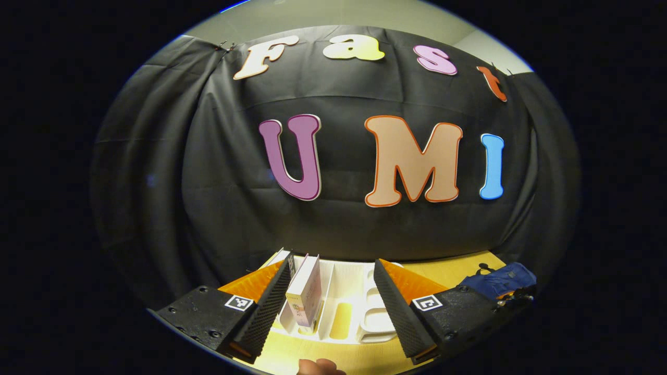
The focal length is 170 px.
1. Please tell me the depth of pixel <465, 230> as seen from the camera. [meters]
0.519
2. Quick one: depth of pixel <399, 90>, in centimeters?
43.2
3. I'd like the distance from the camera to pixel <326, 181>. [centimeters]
54.1
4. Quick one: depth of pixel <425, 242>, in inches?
22.2
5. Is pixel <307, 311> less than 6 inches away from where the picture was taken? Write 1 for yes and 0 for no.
0
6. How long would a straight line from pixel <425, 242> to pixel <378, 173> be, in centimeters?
38.1
